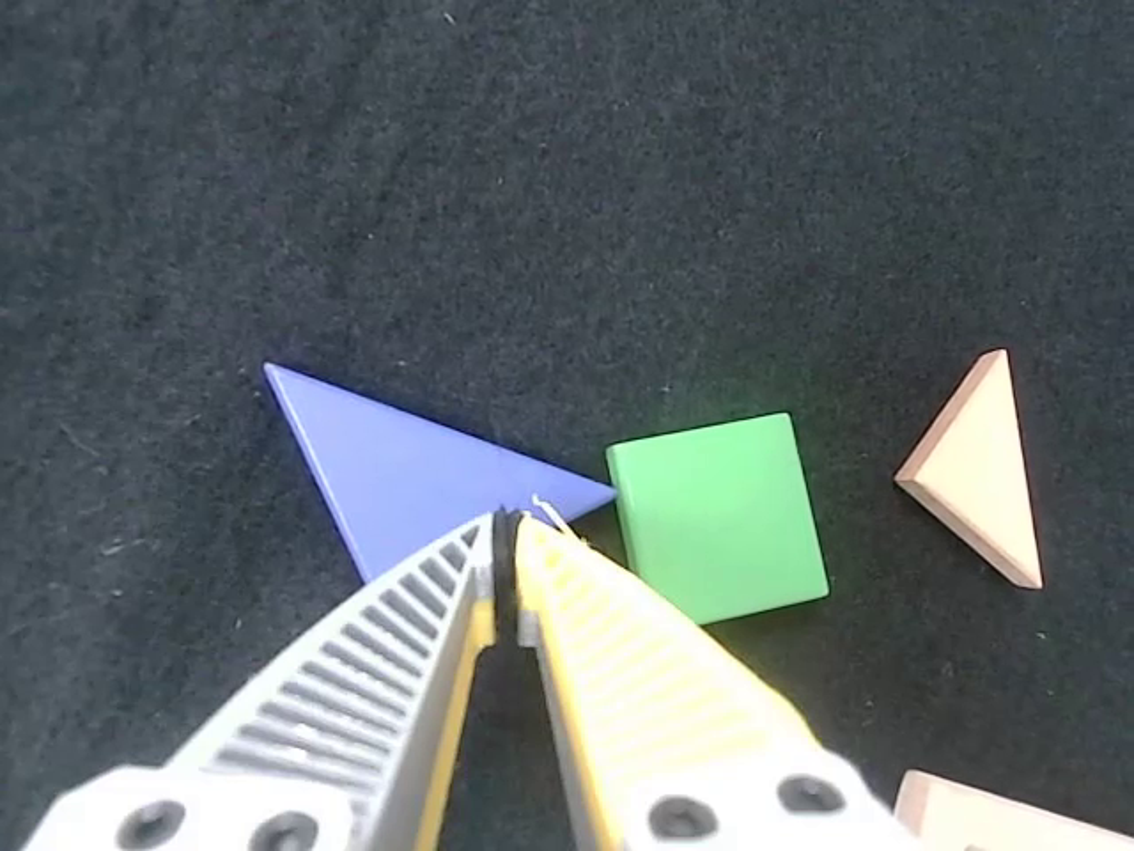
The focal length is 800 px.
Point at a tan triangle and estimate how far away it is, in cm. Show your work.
Position in the image: (978, 470)
Edge pixels: (901, 486), (1024, 467)
Apparent size = √((1024 - 901)² + (486 - 467)²) = 124 px
Real size ≈ 2.5 cm
Depth = focal length × real size / apparent size = 800 × 2.5 / 124 = 16.1 cm
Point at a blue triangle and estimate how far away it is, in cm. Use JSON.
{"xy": [399, 470], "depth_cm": 14.0}
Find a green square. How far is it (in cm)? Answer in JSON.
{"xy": [718, 515], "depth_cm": 14.7}
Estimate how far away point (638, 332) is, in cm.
15.9
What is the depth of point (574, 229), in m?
0.16
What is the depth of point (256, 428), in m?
0.14
